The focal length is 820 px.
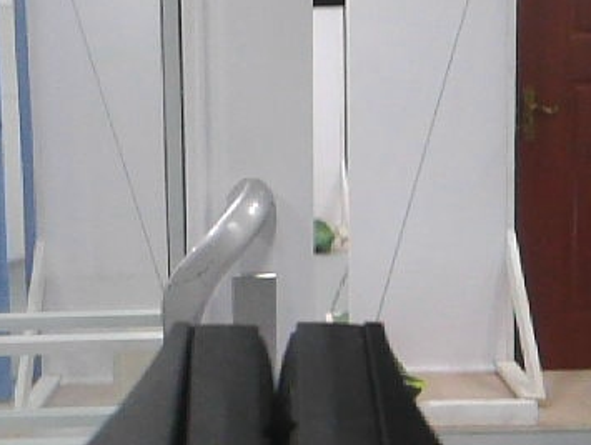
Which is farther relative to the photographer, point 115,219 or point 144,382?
point 115,219

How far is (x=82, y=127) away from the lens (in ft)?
1.857

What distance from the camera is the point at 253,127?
503mm

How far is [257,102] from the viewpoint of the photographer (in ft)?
1.685

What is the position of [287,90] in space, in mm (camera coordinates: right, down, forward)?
(-5, -83, 514)

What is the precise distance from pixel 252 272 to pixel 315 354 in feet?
1.298

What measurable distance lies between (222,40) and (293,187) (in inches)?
4.67

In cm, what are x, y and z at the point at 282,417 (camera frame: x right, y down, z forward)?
(-0.1, 2.2, 9.5)

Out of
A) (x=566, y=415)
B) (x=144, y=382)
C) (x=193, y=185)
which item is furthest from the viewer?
(x=566, y=415)

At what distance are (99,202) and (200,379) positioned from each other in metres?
0.468

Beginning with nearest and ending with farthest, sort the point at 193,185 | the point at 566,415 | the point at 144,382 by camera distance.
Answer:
the point at 144,382 < the point at 193,185 < the point at 566,415

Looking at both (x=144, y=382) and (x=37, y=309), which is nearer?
(x=144, y=382)

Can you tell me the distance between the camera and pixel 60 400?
525mm

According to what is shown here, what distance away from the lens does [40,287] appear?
0.551 meters

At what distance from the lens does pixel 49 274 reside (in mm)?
553

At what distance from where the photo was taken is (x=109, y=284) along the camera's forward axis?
530mm

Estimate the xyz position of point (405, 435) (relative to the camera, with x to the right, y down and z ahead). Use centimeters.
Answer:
(1.2, 2.3, 9.3)

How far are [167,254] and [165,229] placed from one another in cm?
1.8

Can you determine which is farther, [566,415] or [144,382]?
[566,415]

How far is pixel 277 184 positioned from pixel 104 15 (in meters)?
0.200

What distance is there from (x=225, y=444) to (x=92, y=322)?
0.455 m

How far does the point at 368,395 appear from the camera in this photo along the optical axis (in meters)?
0.097

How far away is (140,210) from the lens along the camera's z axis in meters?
0.530
